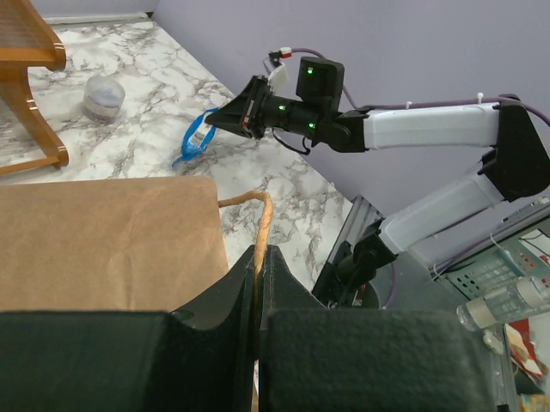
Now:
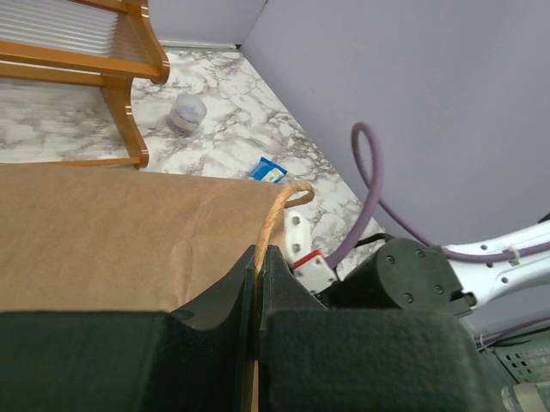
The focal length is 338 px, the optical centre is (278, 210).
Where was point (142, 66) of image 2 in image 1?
[31, 52]
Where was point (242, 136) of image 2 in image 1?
[171, 114]
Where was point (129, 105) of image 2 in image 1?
[30, 98]
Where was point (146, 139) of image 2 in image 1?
[61, 134]
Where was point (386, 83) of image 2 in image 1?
[310, 36]
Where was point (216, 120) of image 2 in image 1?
[140, 100]
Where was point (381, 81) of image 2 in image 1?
[306, 34]
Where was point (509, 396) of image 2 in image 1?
[463, 313]
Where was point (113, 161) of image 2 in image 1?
[27, 165]
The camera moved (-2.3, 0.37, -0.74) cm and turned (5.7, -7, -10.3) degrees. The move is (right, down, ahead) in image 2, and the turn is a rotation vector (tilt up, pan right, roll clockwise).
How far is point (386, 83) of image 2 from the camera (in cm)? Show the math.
In image 1: (310, 36)
Lens distortion: small
Without the rotation = (310, 36) rotated by (-5.7, 7, 10.3) degrees = (377, 85)
Disparity in x = 377 − 386 = -9 px, too small to triangulate
Estimated depth ≈ 79.0 cm
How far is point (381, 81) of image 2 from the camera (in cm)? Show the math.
In image 1: (306, 34)
Lens distortion: small
Without the rotation = (306, 34) rotated by (-5.7, 7, 10.3) degrees = (373, 82)
Disparity in x = 373 − 381 = -8 px, too small to triangulate
Estimated depth ≈ 79.6 cm
